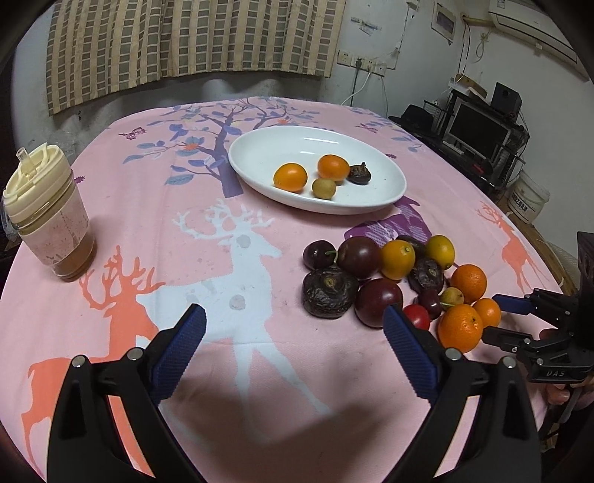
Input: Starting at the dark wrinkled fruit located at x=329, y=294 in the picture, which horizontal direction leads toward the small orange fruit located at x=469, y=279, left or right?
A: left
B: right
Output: B
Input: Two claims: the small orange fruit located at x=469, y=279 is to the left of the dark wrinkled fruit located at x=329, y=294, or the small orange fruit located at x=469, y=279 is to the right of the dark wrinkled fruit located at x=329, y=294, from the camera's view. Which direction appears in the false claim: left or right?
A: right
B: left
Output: B
